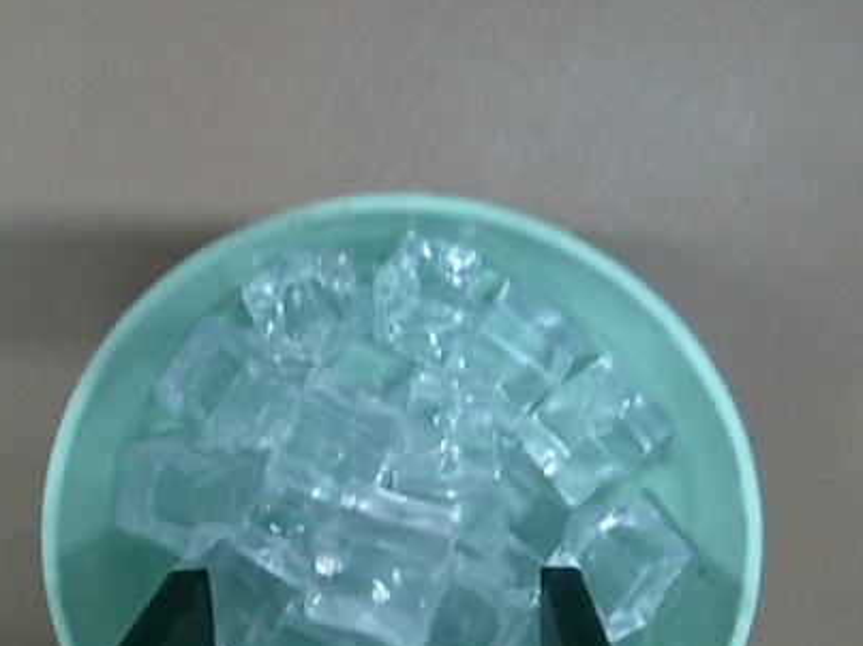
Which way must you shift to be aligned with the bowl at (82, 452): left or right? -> left
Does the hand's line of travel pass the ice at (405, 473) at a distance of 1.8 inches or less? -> yep
